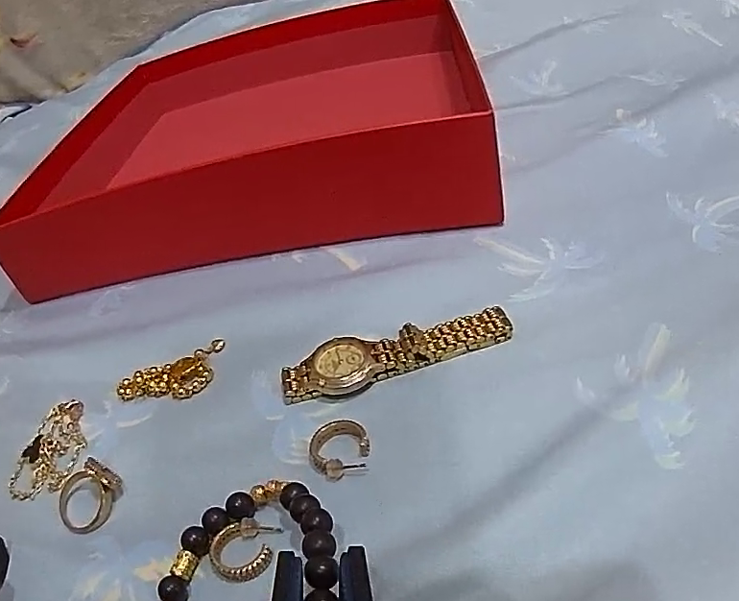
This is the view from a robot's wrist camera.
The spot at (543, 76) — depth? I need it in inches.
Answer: 14.0 in
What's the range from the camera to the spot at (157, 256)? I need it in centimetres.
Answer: 25.5 cm
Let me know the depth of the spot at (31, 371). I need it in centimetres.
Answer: 23.2 cm
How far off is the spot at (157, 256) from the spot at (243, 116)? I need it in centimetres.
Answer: 17.4 cm
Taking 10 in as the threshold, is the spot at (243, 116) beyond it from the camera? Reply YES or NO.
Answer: YES
